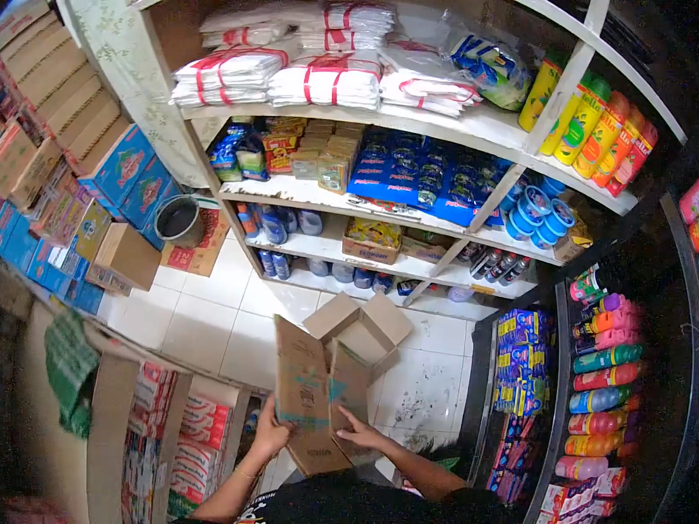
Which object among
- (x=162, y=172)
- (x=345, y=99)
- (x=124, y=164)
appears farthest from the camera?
(x=162, y=172)

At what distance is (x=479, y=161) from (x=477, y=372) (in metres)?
0.989

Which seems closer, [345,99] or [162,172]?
[345,99]

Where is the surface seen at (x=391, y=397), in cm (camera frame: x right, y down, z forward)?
(21.8, 66.6, 120.0)

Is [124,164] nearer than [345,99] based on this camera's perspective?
No

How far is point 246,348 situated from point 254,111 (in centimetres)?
119.6

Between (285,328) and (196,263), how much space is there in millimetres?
1248

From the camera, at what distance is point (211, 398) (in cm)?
68.6

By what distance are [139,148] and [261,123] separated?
101.5 centimetres

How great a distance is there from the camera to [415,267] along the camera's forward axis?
1046 mm

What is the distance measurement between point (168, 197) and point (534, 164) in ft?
6.040

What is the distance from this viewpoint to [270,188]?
0.787 m

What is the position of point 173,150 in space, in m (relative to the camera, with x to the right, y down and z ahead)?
(-0.989, -0.649, 1.199)

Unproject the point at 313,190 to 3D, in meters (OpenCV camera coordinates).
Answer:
(-0.105, -0.216, 0.789)

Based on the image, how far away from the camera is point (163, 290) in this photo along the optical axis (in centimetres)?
154.3

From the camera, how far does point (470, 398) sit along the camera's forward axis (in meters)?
1.155

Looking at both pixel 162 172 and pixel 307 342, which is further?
pixel 162 172

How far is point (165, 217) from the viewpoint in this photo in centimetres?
140.0

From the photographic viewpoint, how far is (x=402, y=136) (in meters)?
0.780

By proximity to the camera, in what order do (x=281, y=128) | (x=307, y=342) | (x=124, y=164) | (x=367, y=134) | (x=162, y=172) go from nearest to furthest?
1. (x=307, y=342)
2. (x=281, y=128)
3. (x=367, y=134)
4. (x=124, y=164)
5. (x=162, y=172)

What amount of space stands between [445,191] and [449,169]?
75 millimetres

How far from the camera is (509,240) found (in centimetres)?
73.8

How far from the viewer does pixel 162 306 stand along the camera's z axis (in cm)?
158.3
